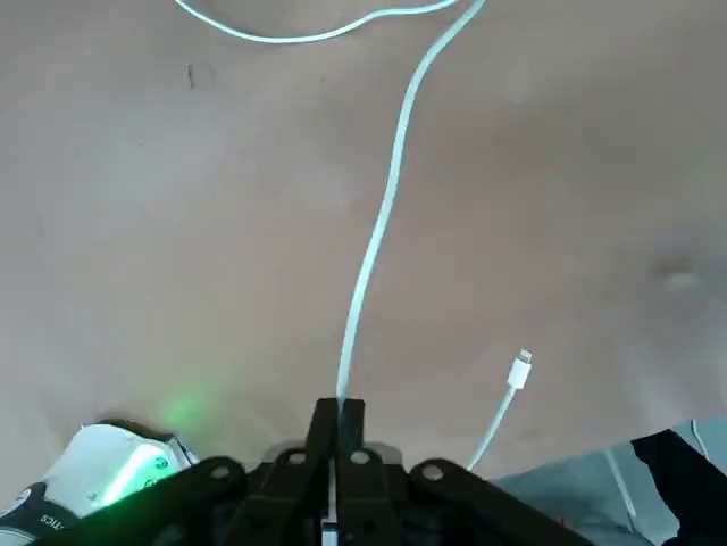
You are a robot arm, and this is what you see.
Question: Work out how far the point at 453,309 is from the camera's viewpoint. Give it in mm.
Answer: ~425mm

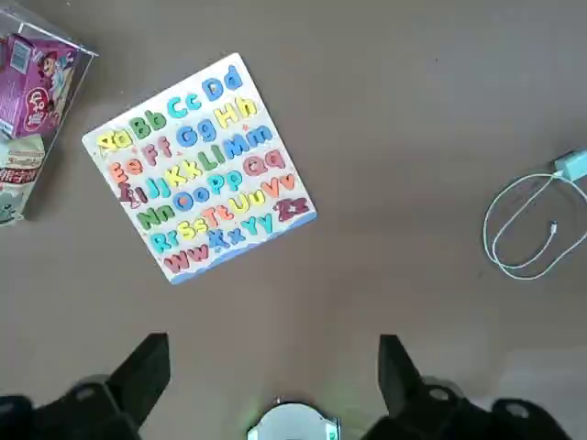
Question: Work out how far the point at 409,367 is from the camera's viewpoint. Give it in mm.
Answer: ~111mm

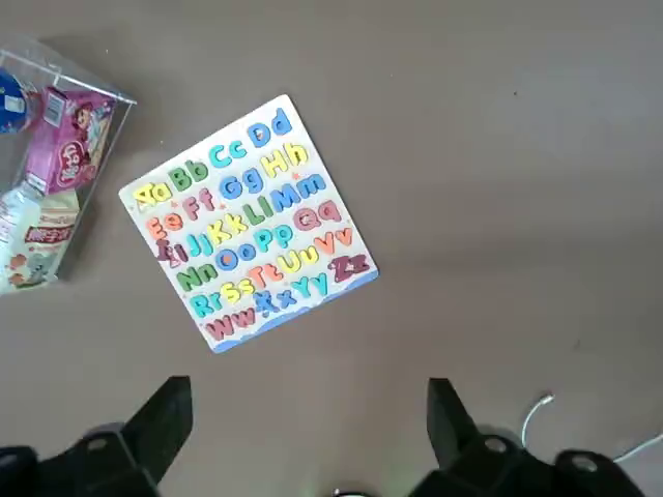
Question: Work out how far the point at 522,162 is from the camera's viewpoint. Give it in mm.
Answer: ~582mm

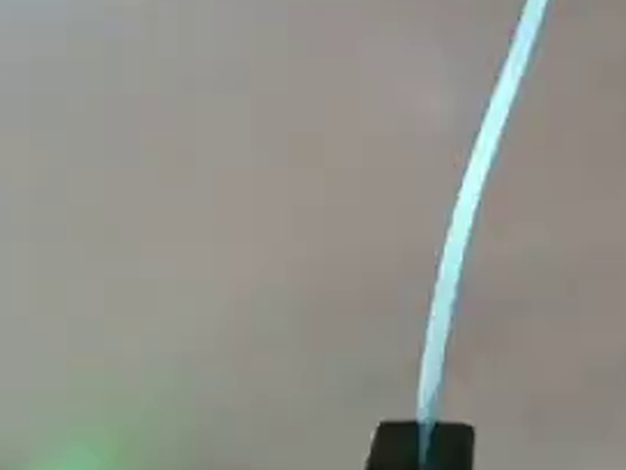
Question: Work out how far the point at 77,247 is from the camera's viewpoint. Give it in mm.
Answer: ~512mm

